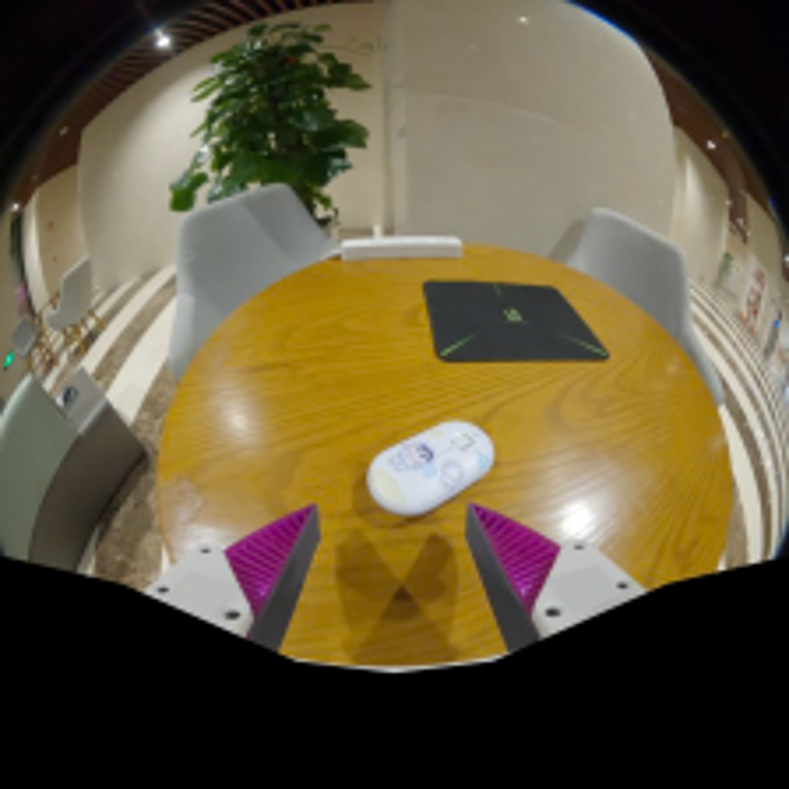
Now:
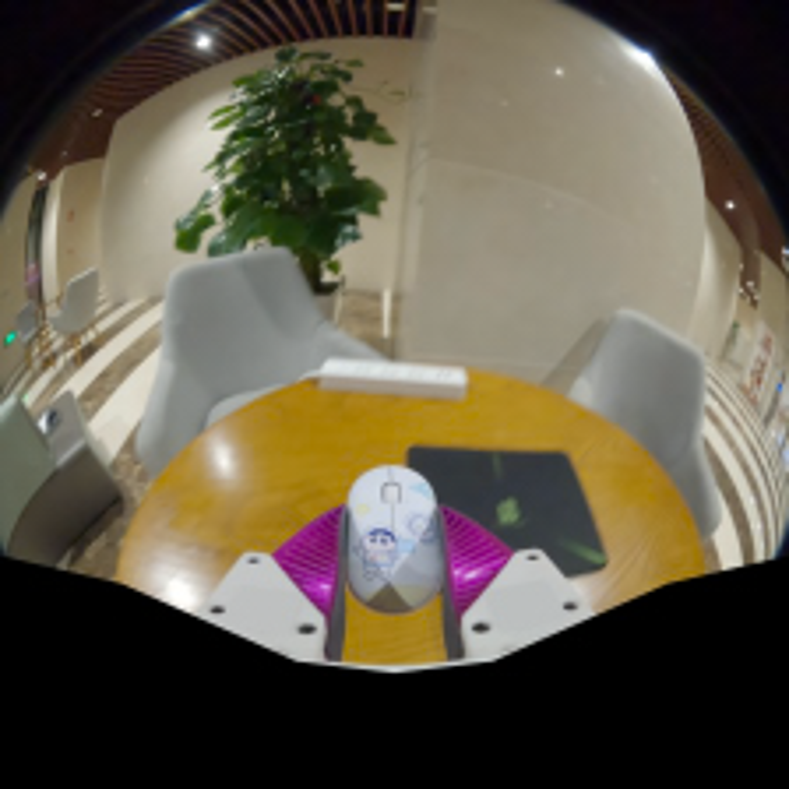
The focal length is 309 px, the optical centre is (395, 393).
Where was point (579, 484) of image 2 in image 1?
[570, 306]
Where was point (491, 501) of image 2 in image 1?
[497, 309]
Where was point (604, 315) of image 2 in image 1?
[583, 215]
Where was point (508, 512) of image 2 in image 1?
[514, 315]
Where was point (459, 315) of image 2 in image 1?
[450, 217]
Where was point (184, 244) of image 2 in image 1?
[181, 204]
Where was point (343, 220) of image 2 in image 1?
[332, 155]
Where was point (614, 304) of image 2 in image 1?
[591, 206]
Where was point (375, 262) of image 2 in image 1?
[361, 199]
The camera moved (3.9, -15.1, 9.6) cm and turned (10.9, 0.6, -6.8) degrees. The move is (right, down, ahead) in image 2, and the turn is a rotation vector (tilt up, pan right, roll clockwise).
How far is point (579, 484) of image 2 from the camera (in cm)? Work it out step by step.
Same point in image 1: (570, 306)
Lens distortion: too large to triangulate
Estimated depth ~ 36.0 cm
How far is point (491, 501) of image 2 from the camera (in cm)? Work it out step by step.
Same point in image 1: (497, 309)
Lens distortion: too large to triangulate
Estimated depth ~ 33.8 cm
